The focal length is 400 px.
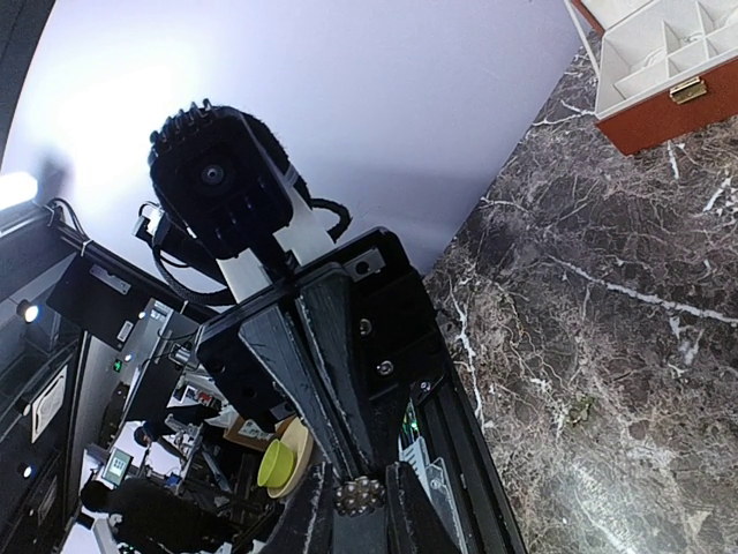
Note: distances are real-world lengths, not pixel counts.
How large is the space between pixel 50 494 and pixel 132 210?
5.081 meters

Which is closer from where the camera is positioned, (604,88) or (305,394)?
(305,394)

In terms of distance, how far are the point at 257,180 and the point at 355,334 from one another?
6.3cm

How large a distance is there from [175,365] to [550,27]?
3.820 feet

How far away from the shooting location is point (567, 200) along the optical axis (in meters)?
0.428

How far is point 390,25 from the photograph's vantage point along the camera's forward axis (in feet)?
1.912

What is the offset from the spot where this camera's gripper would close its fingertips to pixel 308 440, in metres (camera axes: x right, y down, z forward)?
(-0.101, 0.273, 0.650)

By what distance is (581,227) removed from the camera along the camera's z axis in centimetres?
38.5

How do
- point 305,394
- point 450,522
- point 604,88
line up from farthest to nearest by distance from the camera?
1. point 604,88
2. point 450,522
3. point 305,394

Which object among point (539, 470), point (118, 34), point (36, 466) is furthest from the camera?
point (36, 466)

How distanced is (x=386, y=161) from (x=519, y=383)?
454mm

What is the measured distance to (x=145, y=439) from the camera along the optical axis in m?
2.908

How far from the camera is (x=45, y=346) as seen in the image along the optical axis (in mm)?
3452

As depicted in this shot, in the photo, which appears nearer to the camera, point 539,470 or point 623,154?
point 539,470

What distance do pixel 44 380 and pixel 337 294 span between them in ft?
16.410

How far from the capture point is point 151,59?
570mm

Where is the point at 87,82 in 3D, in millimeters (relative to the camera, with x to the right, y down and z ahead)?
(-519, -373, 569)

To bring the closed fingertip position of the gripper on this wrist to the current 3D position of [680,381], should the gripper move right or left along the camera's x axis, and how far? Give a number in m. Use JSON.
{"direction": "right", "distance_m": 0.226}

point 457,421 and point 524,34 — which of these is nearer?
point 457,421

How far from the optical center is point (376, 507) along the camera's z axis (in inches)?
2.80

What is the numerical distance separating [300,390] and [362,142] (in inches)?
23.92

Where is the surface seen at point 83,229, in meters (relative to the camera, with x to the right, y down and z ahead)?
(-0.571, -0.101, 0.681)

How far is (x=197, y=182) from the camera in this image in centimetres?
12.4

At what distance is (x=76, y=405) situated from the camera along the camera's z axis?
163.66 inches

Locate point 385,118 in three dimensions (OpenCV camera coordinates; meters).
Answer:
(0.047, -0.276, 0.646)

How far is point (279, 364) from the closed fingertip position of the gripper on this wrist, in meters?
0.049

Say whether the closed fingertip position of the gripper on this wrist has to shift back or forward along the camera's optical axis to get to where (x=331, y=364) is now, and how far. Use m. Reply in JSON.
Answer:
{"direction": "forward", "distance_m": 0.027}
